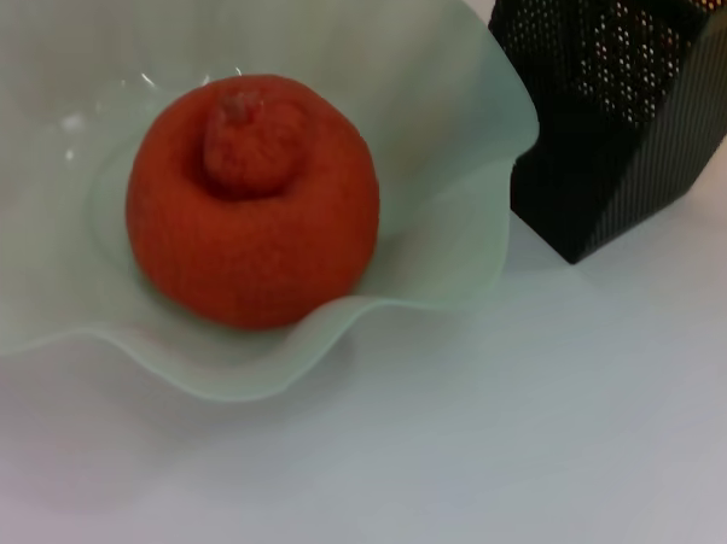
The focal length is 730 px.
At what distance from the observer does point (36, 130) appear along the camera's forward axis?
285 millimetres

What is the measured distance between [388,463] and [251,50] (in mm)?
185

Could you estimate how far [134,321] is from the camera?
0.825ft

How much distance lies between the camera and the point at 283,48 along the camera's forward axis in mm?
316

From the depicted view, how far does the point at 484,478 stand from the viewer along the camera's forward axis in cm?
23.7

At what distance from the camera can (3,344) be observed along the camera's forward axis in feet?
0.717

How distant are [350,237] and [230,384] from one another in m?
0.062

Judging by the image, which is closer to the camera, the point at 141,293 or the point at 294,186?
the point at 294,186

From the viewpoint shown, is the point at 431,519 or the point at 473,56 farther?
the point at 473,56

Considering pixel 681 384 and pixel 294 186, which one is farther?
pixel 681 384

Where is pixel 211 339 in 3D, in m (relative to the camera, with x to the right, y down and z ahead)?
(-0.052, 0.023, 0.252)

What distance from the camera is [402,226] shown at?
0.276 metres

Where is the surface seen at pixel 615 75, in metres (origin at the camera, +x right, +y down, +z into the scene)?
(0.079, -0.062, 0.233)

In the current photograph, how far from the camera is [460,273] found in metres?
0.225

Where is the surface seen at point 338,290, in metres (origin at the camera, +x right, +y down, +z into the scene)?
(-0.008, 0.006, 0.240)

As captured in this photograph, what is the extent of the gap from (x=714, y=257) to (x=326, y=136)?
6.78 inches

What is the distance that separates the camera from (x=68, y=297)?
9.86 inches

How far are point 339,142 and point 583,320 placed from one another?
116 mm

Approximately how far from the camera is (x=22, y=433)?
0.232m

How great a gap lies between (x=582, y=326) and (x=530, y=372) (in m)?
0.030

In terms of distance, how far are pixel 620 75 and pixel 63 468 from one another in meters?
0.211
